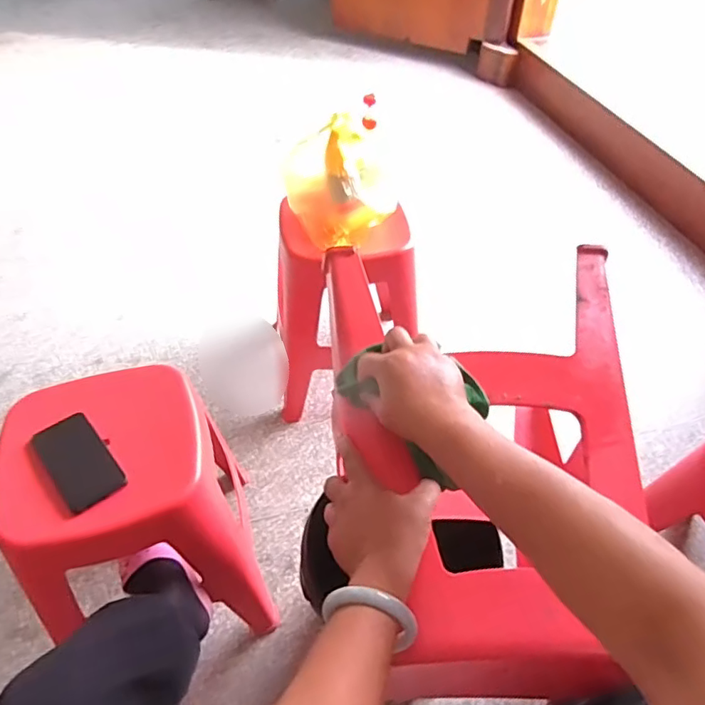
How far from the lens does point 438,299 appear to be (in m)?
2.498

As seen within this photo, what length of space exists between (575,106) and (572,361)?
2153mm

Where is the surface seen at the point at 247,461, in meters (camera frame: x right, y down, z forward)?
(-0.251, 0.260, 1.293)

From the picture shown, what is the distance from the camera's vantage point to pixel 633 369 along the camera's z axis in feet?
5.859

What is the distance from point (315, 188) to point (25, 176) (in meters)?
1.632

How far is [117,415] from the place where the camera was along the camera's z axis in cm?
80.8

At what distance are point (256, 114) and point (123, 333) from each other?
148.5cm

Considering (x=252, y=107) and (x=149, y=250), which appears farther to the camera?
(x=252, y=107)

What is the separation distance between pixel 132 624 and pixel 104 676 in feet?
0.408

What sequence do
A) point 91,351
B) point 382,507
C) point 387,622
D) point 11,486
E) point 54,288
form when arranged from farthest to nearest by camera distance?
point 54,288 > point 91,351 > point 11,486 > point 382,507 > point 387,622

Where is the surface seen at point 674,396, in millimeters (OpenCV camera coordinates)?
(976, 133, 1636)

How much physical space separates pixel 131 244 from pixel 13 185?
60.4 centimetres

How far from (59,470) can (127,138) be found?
2.041 metres

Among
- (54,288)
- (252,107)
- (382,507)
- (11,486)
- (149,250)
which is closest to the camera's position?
(382,507)

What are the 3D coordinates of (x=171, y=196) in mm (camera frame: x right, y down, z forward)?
(-693, -598, 2074)

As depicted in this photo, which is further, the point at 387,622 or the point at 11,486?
the point at 11,486

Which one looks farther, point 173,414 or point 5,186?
point 5,186

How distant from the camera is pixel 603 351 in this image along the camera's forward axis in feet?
2.041

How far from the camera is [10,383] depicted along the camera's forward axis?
4.621 ft

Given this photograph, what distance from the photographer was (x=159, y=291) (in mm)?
1754

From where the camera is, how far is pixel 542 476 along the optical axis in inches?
15.07

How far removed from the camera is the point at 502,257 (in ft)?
8.000

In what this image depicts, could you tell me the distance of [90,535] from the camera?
2.308 feet
